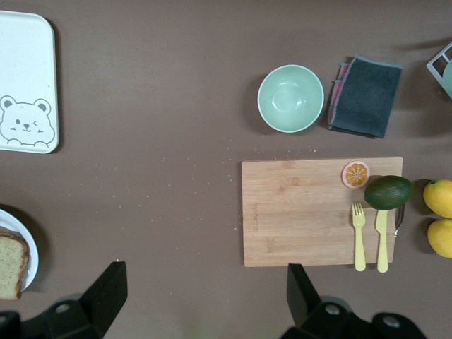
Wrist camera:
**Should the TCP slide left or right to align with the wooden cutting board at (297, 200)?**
right

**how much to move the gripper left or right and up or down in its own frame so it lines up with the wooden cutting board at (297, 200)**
Right by 161mm, down by 51mm.

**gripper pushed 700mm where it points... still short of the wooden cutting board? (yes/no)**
No.

